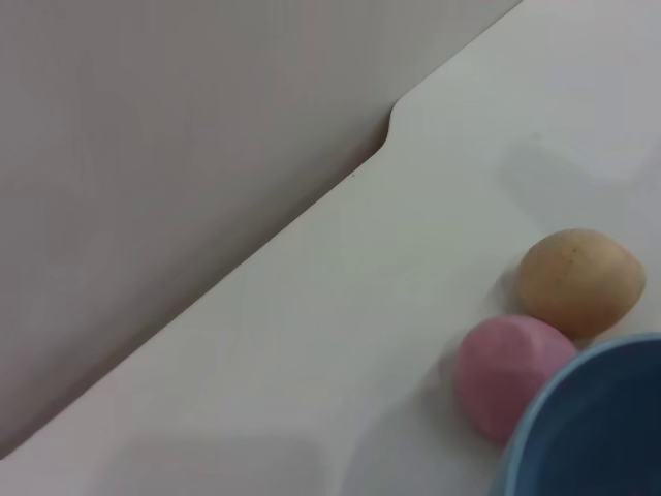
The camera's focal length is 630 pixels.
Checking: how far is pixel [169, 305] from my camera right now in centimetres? 39.8
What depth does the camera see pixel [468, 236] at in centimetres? 40.2
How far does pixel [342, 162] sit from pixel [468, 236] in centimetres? 11.8
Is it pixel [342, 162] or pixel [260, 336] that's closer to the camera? pixel [260, 336]
